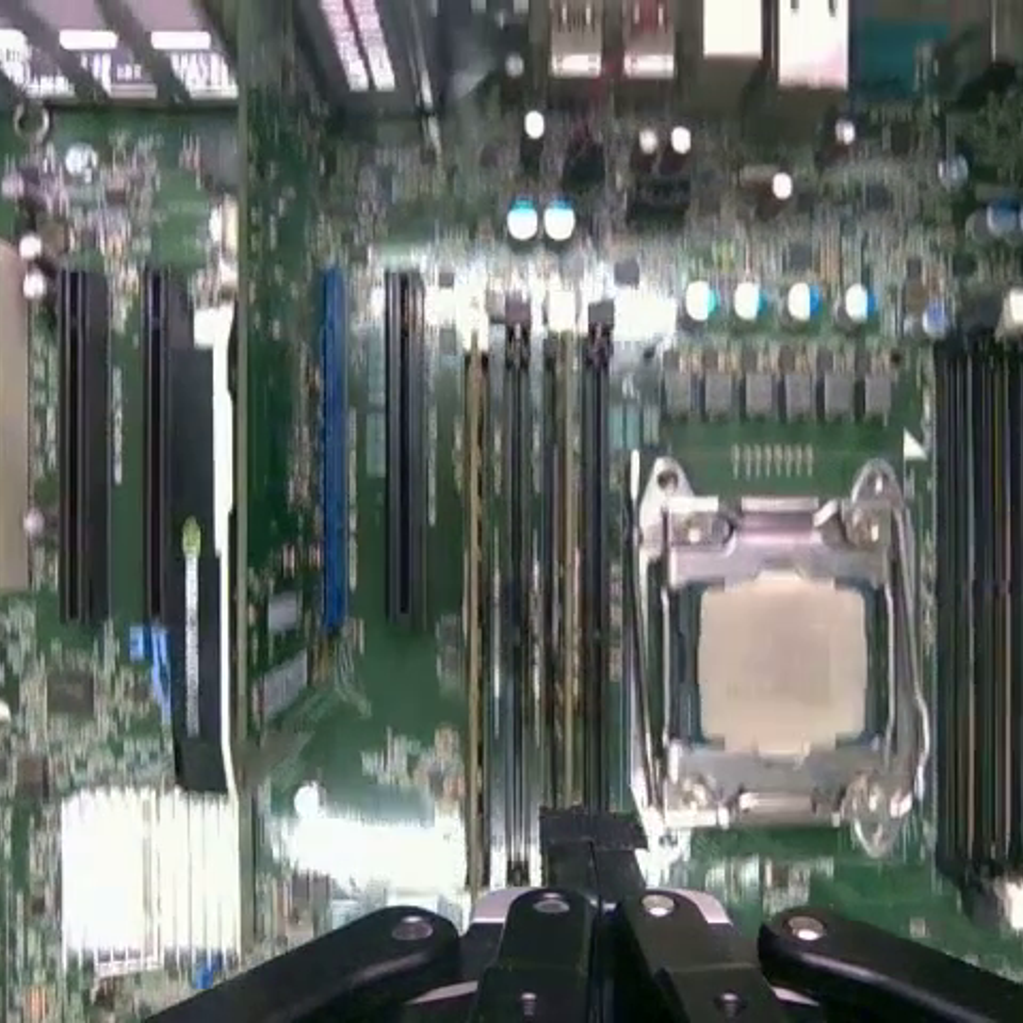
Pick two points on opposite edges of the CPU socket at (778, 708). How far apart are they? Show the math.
Physical size ≈ 8.4 cm
Opposite edges: (776, 823), (783, 497)
Size in pixels = sqrt((783 - 776)^2 + (823 - 497)^2) = 326 px
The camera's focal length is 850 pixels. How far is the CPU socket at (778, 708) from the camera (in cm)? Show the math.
Distance from the camera = focal length * physical size / size in pixels = 850 * 8.4 / 326 = 21.9 cm
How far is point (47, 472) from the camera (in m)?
0.21
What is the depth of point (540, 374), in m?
0.22
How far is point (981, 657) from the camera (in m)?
0.22
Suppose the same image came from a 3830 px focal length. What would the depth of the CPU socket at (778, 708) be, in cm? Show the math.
Distance from the camera = focal length * physical size / size in pixels = 3830 * 8.4 / 326 = 98.7 cm
